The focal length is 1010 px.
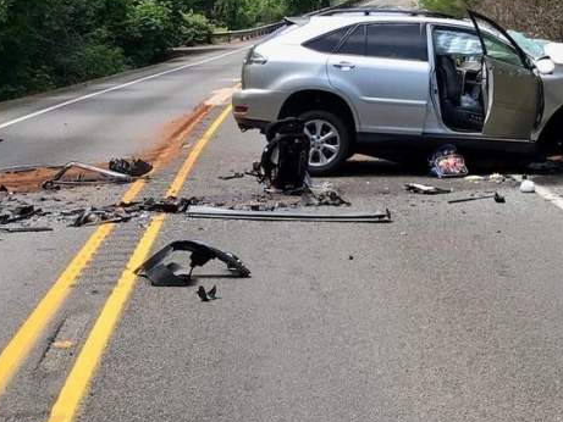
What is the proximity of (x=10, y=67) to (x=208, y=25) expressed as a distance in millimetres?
32294

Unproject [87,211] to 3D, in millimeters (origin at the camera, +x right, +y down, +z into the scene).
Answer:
(-1862, 6, 9673)

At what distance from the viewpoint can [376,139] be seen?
38.0ft

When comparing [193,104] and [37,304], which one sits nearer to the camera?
[37,304]

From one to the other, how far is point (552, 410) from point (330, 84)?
710cm

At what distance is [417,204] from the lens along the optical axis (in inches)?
403

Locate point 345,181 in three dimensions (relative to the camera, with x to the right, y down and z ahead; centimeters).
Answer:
(72, -34, 1150)

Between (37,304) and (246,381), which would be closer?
(246,381)

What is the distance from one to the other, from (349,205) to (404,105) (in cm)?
188

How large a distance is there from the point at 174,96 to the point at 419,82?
14.3m

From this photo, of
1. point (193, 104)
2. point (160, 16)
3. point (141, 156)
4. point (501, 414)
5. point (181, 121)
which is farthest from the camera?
point (160, 16)

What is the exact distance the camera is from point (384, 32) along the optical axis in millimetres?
11641

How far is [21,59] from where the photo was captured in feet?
108

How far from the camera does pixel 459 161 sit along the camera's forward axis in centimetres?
1166

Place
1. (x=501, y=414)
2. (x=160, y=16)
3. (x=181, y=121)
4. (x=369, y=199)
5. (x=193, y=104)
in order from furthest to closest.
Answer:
(x=160, y=16) → (x=193, y=104) → (x=181, y=121) → (x=369, y=199) → (x=501, y=414)

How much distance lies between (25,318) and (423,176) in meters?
6.53

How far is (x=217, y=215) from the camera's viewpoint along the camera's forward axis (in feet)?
31.5

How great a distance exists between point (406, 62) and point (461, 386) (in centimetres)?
682

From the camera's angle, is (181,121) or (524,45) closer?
(524,45)

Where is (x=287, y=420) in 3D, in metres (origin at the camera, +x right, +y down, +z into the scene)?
(0.03, 0.98, 4.71)

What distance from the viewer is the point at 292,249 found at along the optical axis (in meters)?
8.30

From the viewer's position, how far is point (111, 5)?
46374 mm

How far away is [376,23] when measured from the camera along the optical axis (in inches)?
461
